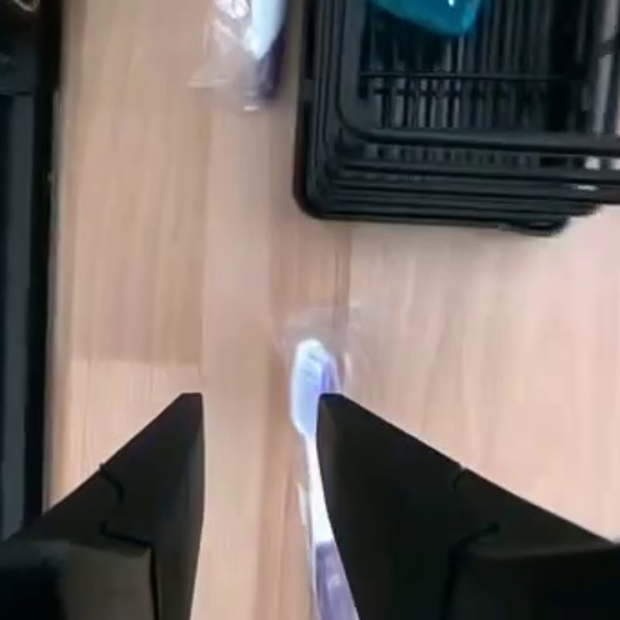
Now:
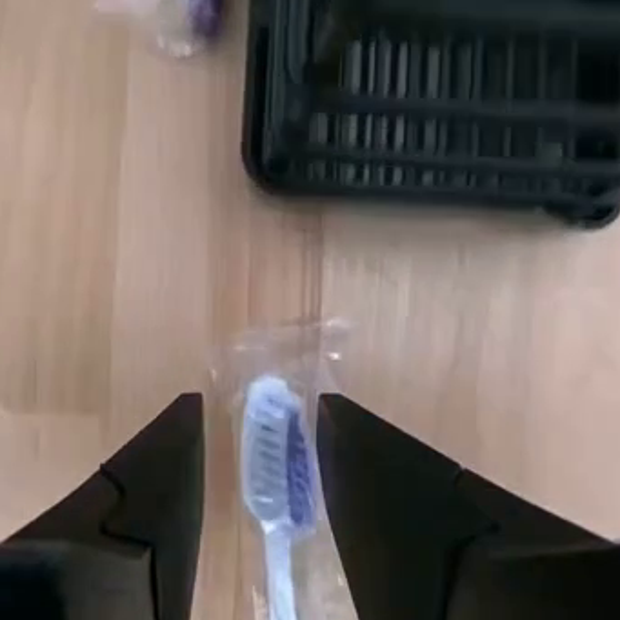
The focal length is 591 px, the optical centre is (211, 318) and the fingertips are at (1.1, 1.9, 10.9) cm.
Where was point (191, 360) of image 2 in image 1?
[258, 328]
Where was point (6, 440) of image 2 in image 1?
[132, 382]
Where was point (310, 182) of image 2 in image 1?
[340, 208]
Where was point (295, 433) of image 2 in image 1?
[328, 380]
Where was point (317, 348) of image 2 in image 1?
[346, 322]
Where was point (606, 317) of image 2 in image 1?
[559, 304]
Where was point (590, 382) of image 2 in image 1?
[546, 355]
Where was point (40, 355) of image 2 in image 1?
[154, 323]
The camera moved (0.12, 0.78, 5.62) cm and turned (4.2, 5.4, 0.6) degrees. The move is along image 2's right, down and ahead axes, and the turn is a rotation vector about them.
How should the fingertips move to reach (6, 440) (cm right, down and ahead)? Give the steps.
Match in image 1: (132, 382)
Lens distortion: small
With the camera's turn undone = (132, 382) rotated by (-4.2, -5.4, -0.6) degrees = (74, 429)
Shift in x = 74 - 6 = 68 px
Pixels from centre = 74 - 211 = -137 px
Depth = (focal length * move right - pixels from centre * move ahead) / shift = (591 * 0.12 - (-137) * 5.62) / 68 = (70.92 - (-769.94)) / 68 = 840.86 / 68 = 12.4 cm
Right of the camera = (x - centre x) * depth / focal length = (6 - 211) * 12.4 / 591 = -4.3 cm
Down from the camera = (y - centre y) * depth / focal length = (440 - 318) * 12.4 / 591 = 2.6 cm
From the fingertips = (right, down, depth) - fingertips = (-4.3, 2.6, 12.4) - (1.1, 1.9, 10.9) = (-5.4, 0.7, 1.5) cm
Between the fingers? no
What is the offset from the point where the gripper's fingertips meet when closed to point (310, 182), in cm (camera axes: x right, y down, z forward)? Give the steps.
Match in image 1: (340, 208)
Lens distortion: small
With the camera's turn undone = (340, 208) rotated by (-4.2, -5.4, -0.6) degrees = (281, 253)
Shift in y = 253 - 182 = 71 px
Pixels from centre = 253 - 318 = -65 px
Depth = (focal length * move down - pixels from centre * move ahead) / shift = (591 * 0.78 - (-65) * 5.62) / 71 = (460.98 - (-365.3)) / 71 = 826.28 / 71 = 11.6 cm
Right of the camera = (x - centre x) * depth / focal length = (310 - 211) * 11.6 / 591 = 1.9 cm
Down from the camera = (y - centre y) * depth / focal length = (182 - 318) * 11.6 / 591 = -2.7 cm
From the fingertips = (right, down, depth) - fingertips = (1.9, -2.7, 11.6) - (1.1, 1.9, 10.9) = (0.8, -4.6, 0.7) cm
Between the fingers? no
